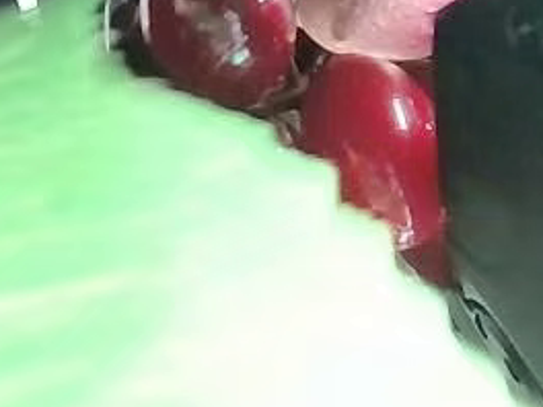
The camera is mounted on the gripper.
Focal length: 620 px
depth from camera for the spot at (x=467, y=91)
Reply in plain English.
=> The estimated depth of the spot at (x=467, y=91) from the camera is 7.3 cm.
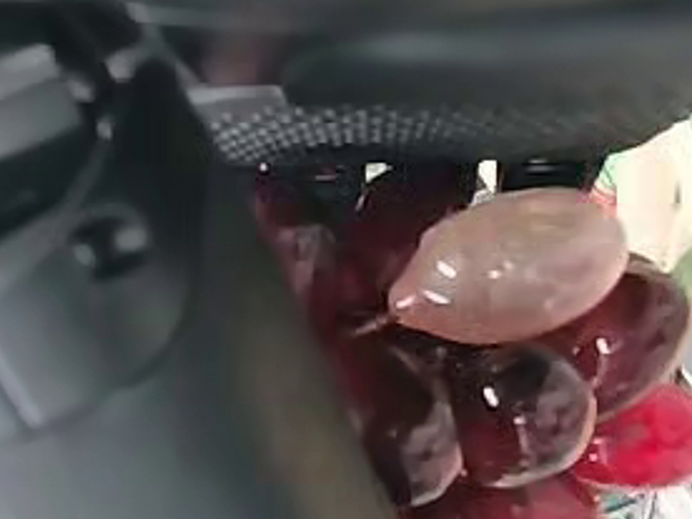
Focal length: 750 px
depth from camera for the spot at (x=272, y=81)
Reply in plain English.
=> The estimated depth of the spot at (x=272, y=81) from the camera is 6.5 cm.
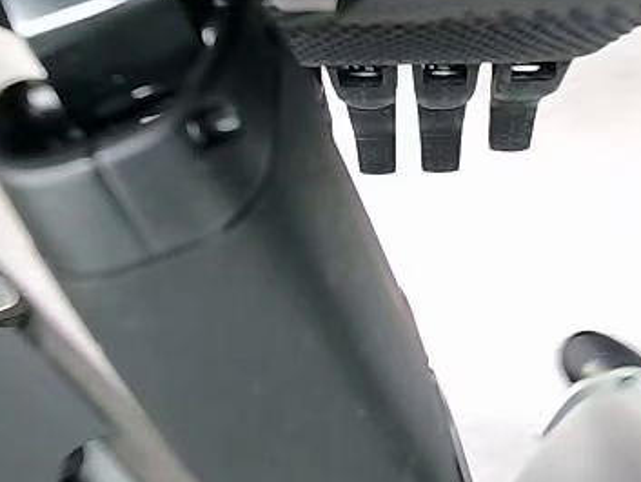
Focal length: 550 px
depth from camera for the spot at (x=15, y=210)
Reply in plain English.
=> The estimated depth of the spot at (x=15, y=210) from the camera is 5.5 cm.
